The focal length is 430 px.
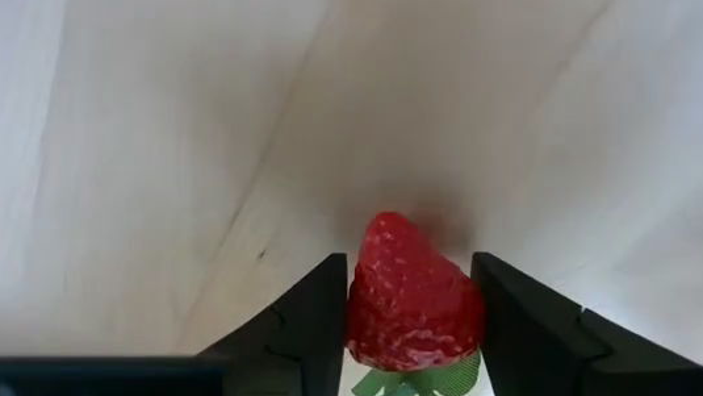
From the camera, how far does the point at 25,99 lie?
0.288 ft

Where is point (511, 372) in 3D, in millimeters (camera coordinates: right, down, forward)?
(26, 28, 68)

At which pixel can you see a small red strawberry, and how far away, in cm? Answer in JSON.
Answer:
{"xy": [411, 295], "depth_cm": 8.2}

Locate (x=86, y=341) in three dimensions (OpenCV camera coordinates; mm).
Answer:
(-75, 41, 121)

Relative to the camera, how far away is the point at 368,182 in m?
0.098

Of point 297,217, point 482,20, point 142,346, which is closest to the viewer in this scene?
point 482,20

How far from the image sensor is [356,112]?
0.090 meters

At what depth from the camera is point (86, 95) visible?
8.8 centimetres

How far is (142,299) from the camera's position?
0.114 meters

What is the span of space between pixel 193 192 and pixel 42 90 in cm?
3.6

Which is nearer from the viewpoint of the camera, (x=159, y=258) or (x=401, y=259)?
(x=401, y=259)

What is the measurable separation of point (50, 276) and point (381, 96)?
0.096 meters

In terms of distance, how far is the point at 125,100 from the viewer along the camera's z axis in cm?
8.8

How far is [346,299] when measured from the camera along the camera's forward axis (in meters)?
0.094

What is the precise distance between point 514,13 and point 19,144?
0.107 m

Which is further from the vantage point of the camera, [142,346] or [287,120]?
[142,346]

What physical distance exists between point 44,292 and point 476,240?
0.372 feet

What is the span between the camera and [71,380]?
0.036 meters
